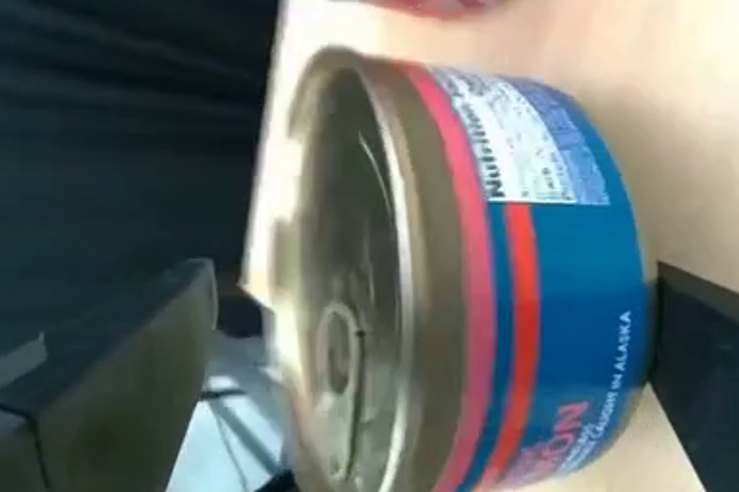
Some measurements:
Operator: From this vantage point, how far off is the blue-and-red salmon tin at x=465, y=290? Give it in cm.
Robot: ~7.9 centimeters
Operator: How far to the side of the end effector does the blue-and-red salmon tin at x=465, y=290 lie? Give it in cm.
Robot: right: 0.3 centimeters
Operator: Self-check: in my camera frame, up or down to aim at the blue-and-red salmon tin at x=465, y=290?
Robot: up
